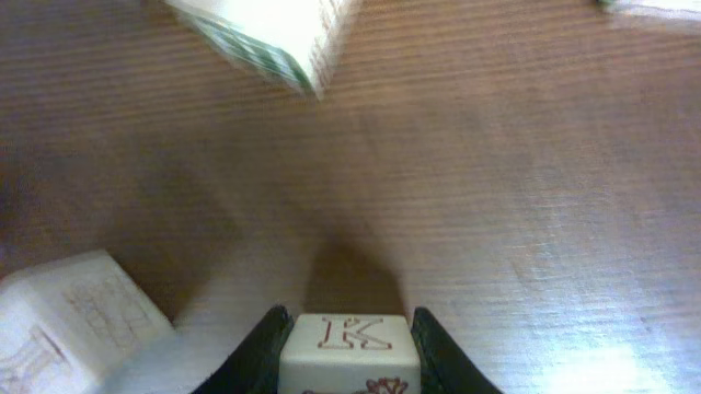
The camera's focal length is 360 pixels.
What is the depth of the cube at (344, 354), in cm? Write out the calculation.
Physical span: about 2.9 cm
Opposite edges: (282, 354), (417, 354)
Span in the image = 417 - 282 = 135 px
Distance = focal length * physical span / span in the image = 360 * 2.9 / 135 = 7.7 cm
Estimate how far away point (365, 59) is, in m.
0.10
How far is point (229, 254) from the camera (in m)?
0.11
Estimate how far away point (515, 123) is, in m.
0.10
